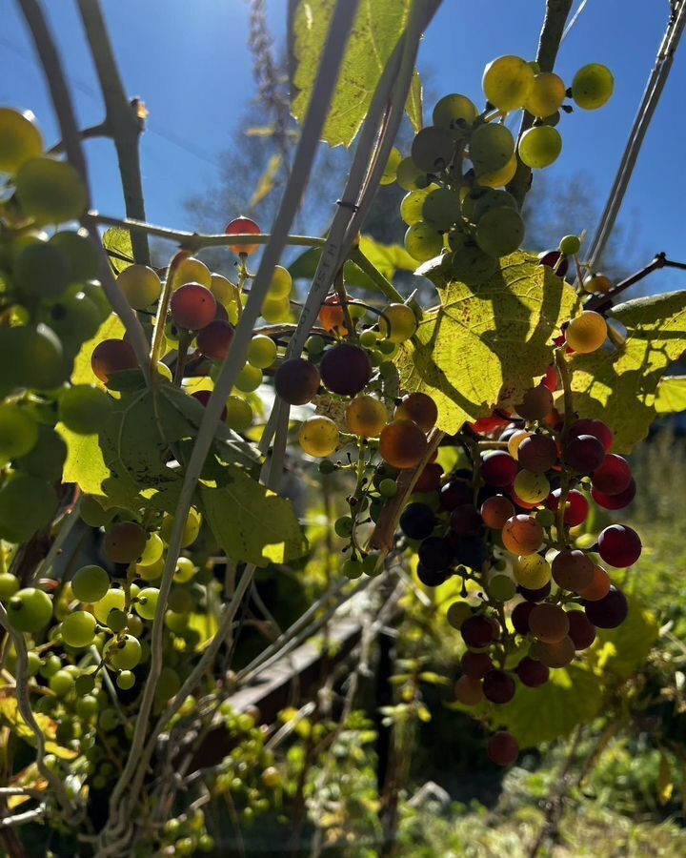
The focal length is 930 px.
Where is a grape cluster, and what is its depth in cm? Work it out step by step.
Location: (484, 165)
Endpoints: (417, 258), (593, 64)
Size in the image = sqrt((593 - 417)^2 + (258 - 64)^2) = 262 px
True size ≈ 8.1 cm
Distance from the camera = focal length * true size / size in the image = 930 * 8.1 / 262 = 28.8 cm
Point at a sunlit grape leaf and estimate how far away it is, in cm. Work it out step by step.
Location: (485, 339)
Endpoints: (426, 393), (554, 275)
Size in the image = sqrt((554 - 426)^2 + (393 - 275)^2) = 174 px
True size ≈ 5.8 cm
Distance from the camera = focal length * true size / size in the image = 930 * 5.8 / 174 = 31.0 cm
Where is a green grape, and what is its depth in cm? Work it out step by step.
Location: (50, 191)
Endpoints: (18, 172), (85, 210)
Size in the image = sqrt((85 - 18)^2 + (210 - 172)^2) = 77 px
True size ≈ 1.7 cm
Distance from the camera = focal length * true size / size in the image = 930 * 1.7 / 77 = 20.5 cm
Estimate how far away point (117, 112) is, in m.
0.227
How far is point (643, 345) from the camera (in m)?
0.371
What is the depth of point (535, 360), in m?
0.308
